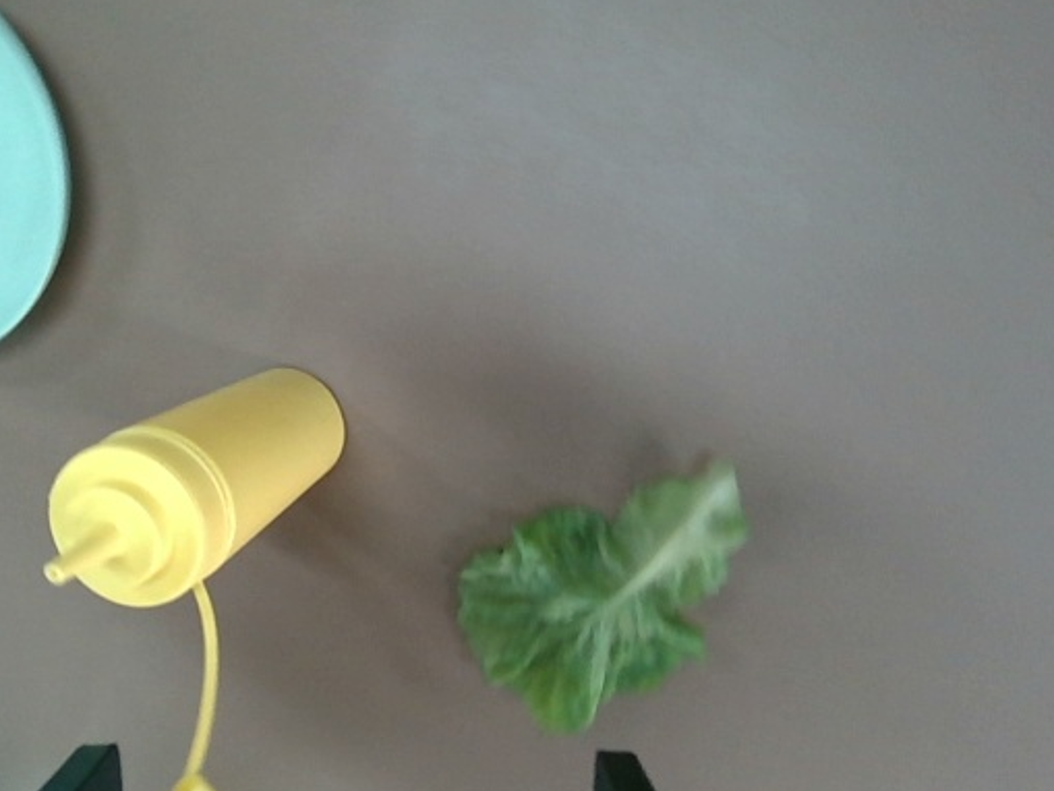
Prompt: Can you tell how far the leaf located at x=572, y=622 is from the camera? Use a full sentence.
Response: The distance from the camera to the leaf located at x=572, y=622 is 16.4 inches.

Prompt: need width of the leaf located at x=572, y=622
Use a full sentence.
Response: The width of the leaf located at x=572, y=622 is 4.0 inches.

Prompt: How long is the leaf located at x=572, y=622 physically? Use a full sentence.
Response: End to end, the leaf located at x=572, y=622 spans about 6.1 inches.

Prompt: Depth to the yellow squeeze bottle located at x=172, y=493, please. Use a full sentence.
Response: From the lens, the yellow squeeze bottle located at x=172, y=493 is about 10.8 inches away.

